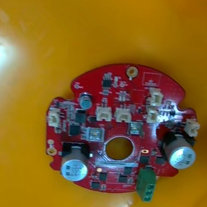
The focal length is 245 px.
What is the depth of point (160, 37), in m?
0.143
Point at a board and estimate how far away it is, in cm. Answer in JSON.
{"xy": [120, 129], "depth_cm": 14.8}
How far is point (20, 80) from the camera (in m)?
0.147
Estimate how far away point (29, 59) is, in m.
0.143
